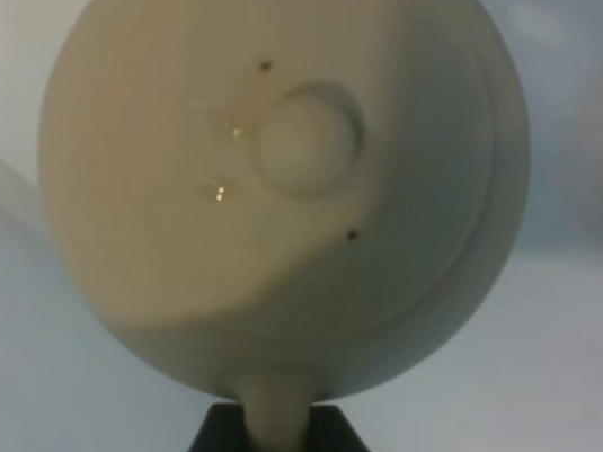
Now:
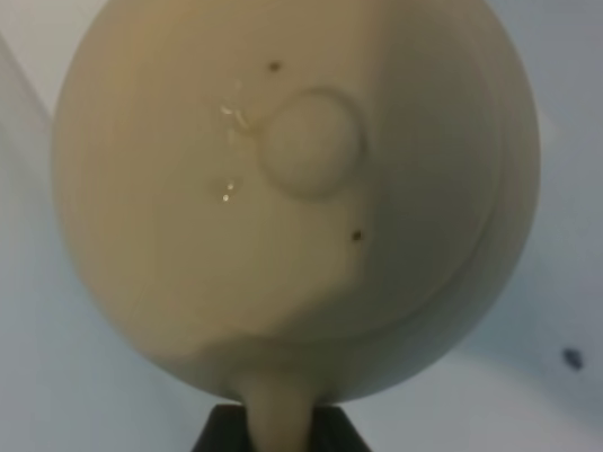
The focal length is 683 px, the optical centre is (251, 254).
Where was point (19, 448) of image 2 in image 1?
out of view
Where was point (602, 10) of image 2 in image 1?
out of view
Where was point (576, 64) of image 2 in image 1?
out of view
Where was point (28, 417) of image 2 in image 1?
out of view
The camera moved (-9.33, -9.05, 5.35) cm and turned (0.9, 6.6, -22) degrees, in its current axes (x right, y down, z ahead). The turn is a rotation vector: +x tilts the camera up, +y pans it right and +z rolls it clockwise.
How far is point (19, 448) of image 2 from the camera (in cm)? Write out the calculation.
Match in image 1: out of view, so can't triangulate
Estimated depth ≈ 32.3 cm
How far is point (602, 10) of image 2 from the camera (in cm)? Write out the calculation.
Match in image 1: out of view, so can't triangulate
Estimated depth ≈ 16.6 cm
